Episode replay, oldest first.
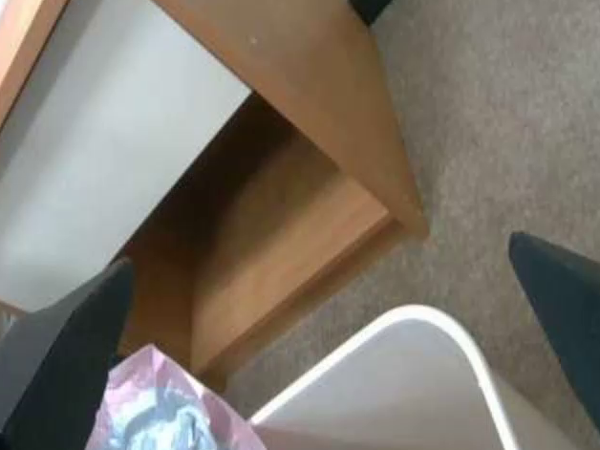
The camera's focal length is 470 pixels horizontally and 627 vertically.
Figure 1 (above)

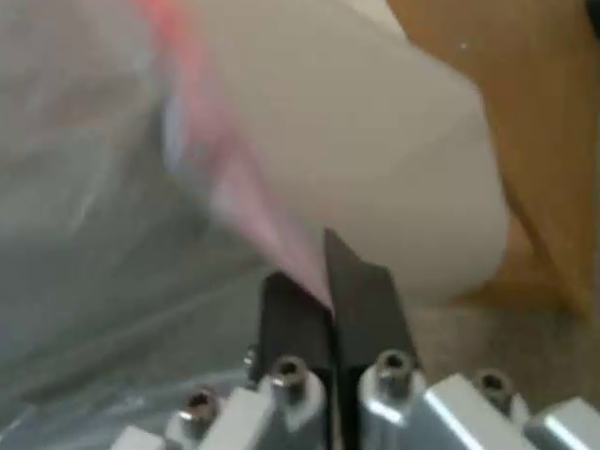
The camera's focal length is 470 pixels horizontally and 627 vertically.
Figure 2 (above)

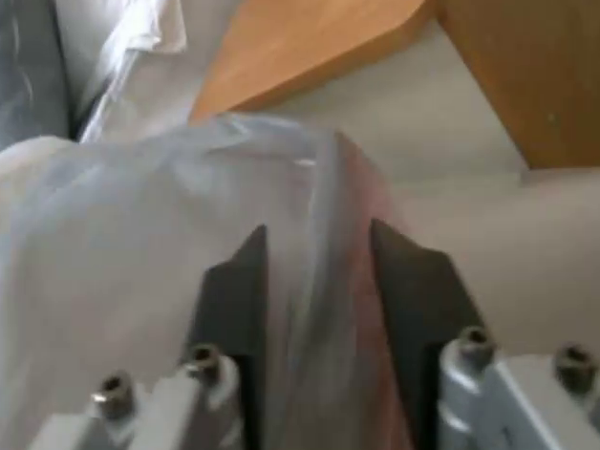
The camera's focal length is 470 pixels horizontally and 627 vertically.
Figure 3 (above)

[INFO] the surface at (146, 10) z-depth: 66 cm.
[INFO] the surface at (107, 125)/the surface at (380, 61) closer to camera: The surface at (380, 61).
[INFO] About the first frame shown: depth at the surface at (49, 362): 9 cm.
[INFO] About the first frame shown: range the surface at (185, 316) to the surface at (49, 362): 68 cm.
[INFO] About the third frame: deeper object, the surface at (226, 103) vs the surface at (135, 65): The surface at (135, 65).
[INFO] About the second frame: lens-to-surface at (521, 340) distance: 56 cm.
